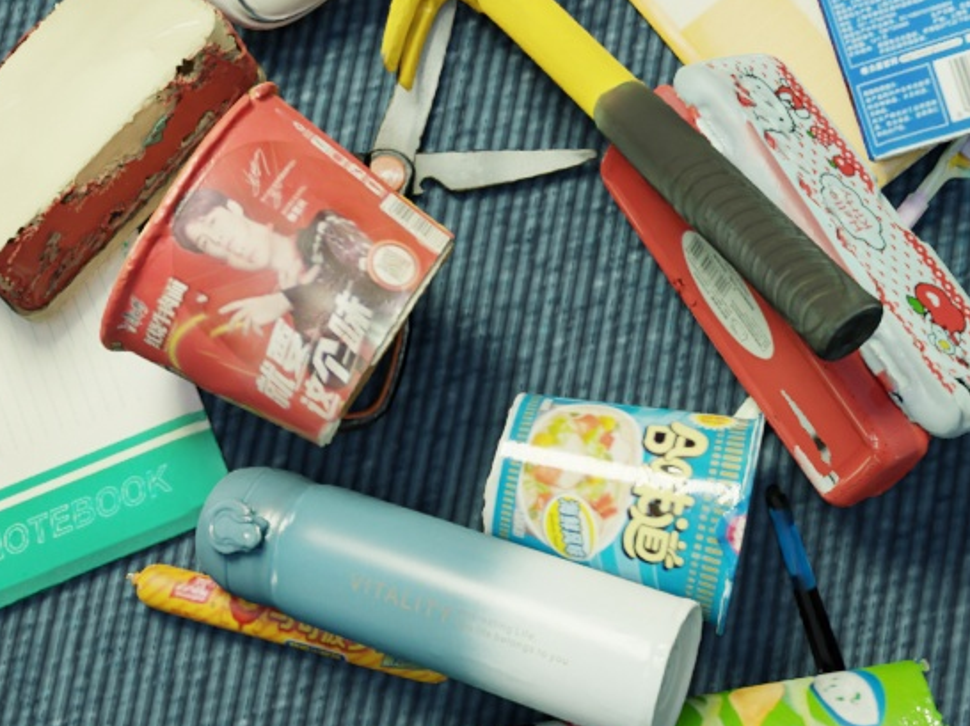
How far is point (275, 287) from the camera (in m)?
0.66
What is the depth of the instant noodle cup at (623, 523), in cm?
72.3
